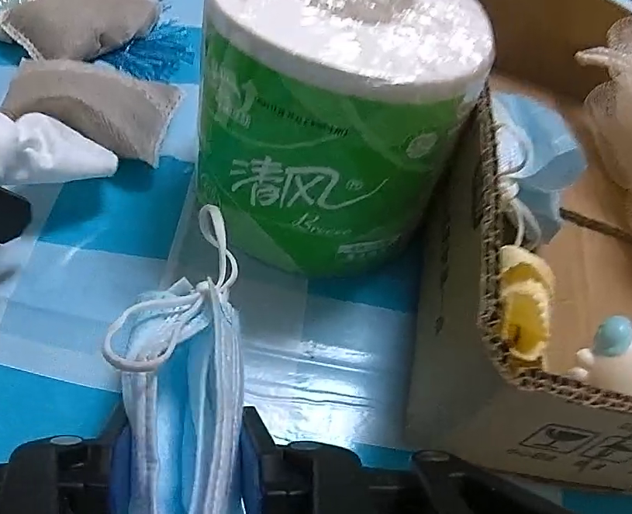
1. Compute the depth of the folded blue face mask located at <183, 435> in camera coordinates. (Unit: centimetres) Answer in a sentence.
I'd estimate 10.9 centimeters.
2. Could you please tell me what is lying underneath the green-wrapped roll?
A blue and white checked tablecloth
3. Find how much deeper the cardboard box located at <464, 342> is than pixel <56, 508> in this image. (Unit: centimetres) Tell me briefly.
Estimated 9.0 centimeters.
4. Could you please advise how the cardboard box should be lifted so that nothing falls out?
Keep it level, supporting the base
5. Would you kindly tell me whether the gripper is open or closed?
The gripper is partly closed, with its fingers on either side of a face mask.
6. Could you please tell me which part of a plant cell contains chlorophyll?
The chloroplasts
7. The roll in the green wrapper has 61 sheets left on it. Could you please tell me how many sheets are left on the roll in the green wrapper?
61 sheets
